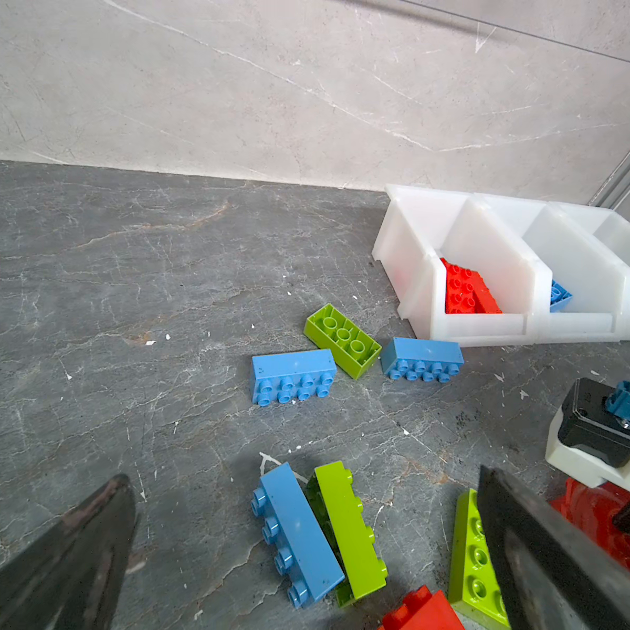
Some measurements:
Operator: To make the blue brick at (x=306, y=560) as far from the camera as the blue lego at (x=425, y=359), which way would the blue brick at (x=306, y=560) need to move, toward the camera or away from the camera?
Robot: away from the camera
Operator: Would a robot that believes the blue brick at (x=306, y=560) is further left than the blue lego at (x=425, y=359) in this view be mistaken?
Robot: no
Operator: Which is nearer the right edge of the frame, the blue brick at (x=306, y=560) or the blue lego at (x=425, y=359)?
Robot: the blue lego
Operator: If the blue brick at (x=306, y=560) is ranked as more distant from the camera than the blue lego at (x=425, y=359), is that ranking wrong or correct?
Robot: wrong
